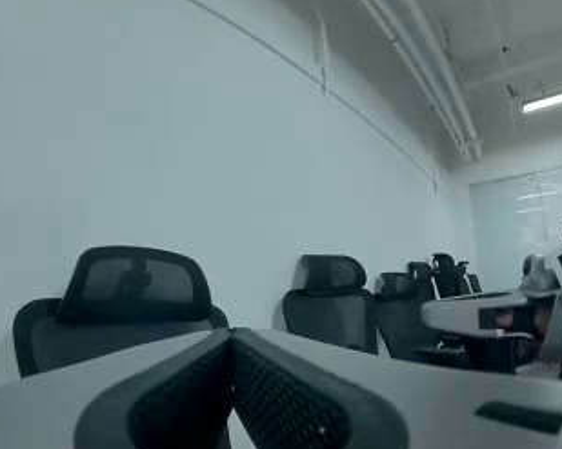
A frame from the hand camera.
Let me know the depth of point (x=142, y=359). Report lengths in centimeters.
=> 8.3
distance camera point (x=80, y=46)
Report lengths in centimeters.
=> 56.4
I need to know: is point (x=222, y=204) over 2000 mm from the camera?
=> No
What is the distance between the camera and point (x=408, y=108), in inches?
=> 113.1
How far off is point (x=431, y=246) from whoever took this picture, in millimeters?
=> 2790
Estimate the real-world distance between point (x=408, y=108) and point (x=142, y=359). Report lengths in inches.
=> 135.0
